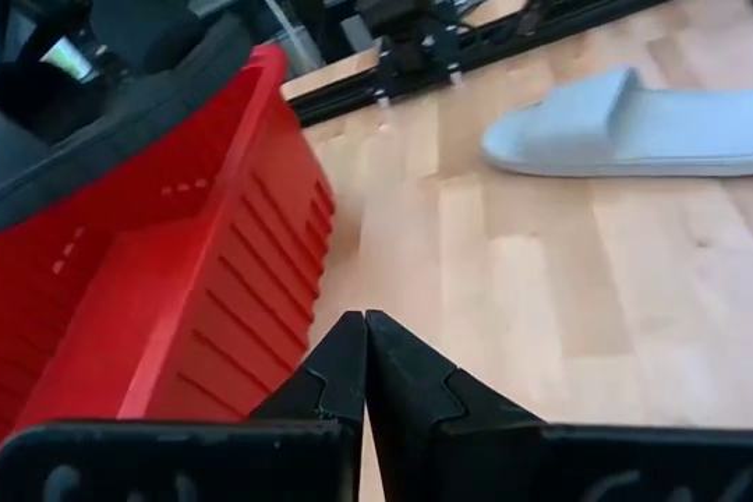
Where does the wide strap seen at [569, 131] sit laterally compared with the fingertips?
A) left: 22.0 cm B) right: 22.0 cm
B)

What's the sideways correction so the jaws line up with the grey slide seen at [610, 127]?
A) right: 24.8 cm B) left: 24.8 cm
A)

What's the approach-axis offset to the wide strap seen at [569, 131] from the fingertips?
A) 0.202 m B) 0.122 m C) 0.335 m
C)

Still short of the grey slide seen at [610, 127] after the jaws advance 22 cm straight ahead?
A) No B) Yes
B)

